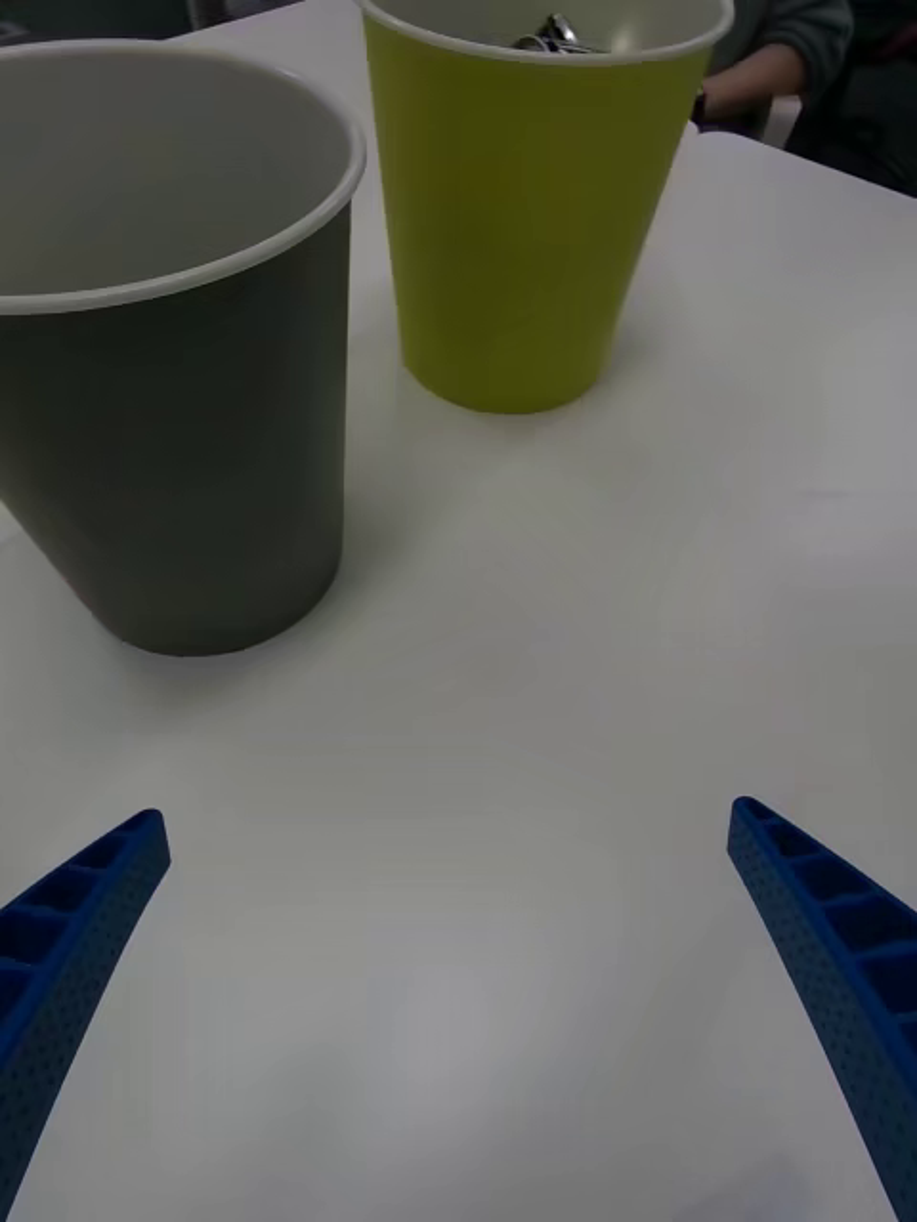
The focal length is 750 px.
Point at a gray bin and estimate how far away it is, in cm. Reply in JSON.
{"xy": [193, 440], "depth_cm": 28.4}
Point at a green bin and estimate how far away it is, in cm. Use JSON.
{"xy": [516, 212], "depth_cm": 41.4}
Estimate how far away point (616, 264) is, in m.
0.47
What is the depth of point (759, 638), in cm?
44.0
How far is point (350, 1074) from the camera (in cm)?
30.7
